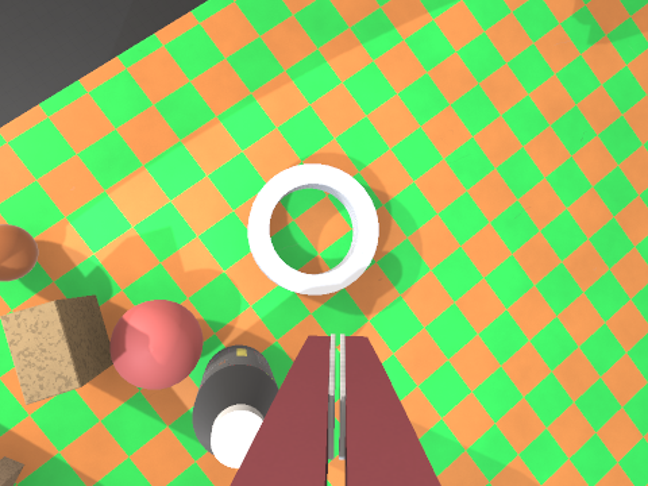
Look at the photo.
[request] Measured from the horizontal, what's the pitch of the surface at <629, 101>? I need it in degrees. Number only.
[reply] 0
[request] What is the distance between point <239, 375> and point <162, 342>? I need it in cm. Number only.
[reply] 7.6
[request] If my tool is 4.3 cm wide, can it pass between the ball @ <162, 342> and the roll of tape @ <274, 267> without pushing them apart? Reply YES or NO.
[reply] YES
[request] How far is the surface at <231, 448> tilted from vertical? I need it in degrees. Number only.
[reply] 90
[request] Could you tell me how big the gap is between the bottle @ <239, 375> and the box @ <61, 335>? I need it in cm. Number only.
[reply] 7.0
